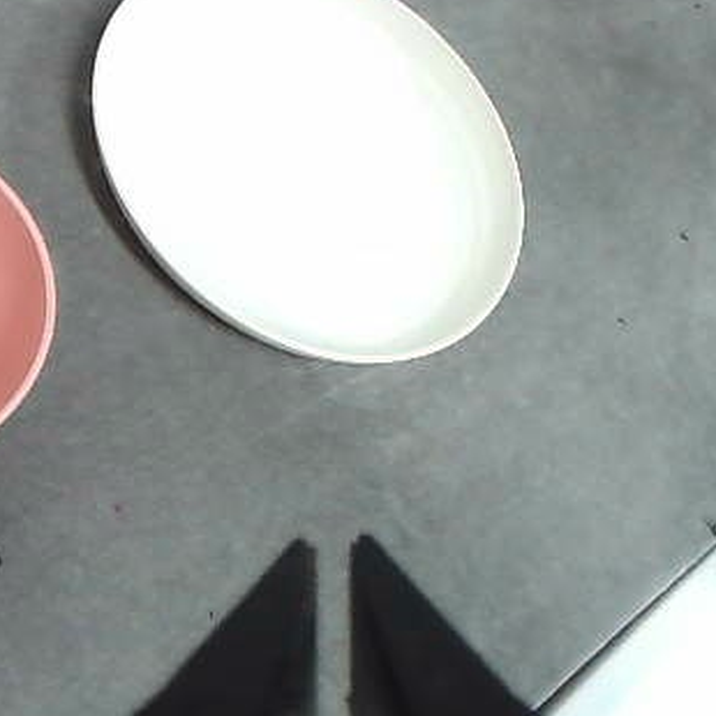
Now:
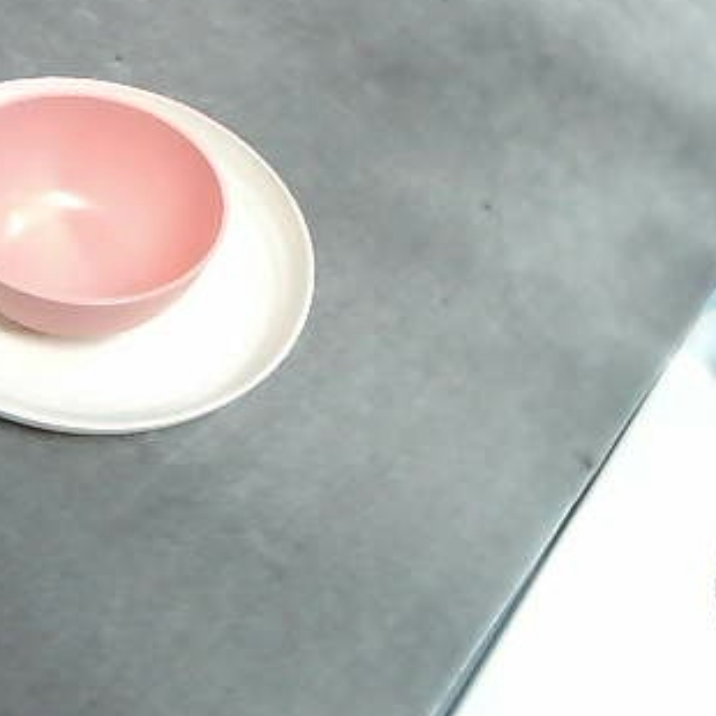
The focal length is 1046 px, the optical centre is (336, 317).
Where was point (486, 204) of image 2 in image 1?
[684, 234]
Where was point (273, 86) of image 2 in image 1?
[516, 40]
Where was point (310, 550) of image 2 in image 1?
[439, 530]
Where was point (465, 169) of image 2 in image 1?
[673, 191]
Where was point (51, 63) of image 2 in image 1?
out of view
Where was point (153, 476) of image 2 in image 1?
[313, 405]
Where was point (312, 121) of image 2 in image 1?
[544, 90]
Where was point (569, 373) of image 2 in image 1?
out of view
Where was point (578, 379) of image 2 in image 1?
out of view
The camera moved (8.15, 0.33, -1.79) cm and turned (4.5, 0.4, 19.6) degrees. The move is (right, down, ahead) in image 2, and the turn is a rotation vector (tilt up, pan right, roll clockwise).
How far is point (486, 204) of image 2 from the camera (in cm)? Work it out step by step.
Same point in image 1: (684, 234)
Lens distortion: small
Corrected for the turn = (684, 234) rotated by (-4.5, -0.4, -19.6) degrees = (640, 205)
Parallax in x = 640 − 486 = 154 px
Pixels from centre = 640 − 336 = 304 px
Depth = (focal length × move right − pixels from centre × move ahead) / parallax = (1046 × 8.15 − 304 × (-1.79)) / 154 = (8524.9 − (-544.16)) / 154 = 9069.06 / 154 = 58.9 cm
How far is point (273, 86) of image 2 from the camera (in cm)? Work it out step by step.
Same point in image 1: (516, 40)
Lens distortion: small
Corrected for the turn = (516, 40) rotated by (-4.5, -0.4, -19.6) degrees = (418, 83)
Parallax in x = 418 − 273 = 145 px
Pixels from centre = 418 − 336 = 82 px
Depth = (focal length × move right − pixels from centre × move ahead) / parallax = (1046 × 8.15 − 82 × (-1.79)) / 145 = (8524.9 − (-146.78)) / 145 = 8671.68 / 145 = 59.8 cm
